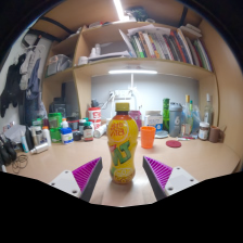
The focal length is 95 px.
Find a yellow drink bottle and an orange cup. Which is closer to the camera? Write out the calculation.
Yellow drink bottle: pixel (123, 144), depth ≈ 18.3 cm
Orange cup: pixel (148, 137), depth ≈ 41.7 cm
Comparison: 18.3 < 41.7
Answer: yellow drink bottle
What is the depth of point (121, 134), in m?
0.18
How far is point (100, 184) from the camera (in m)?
0.21
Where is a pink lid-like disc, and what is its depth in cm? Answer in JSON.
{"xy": [173, 143], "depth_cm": 44.5}
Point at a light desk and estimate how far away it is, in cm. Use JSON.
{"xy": [65, 165], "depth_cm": 27.3}
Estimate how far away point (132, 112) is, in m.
0.66
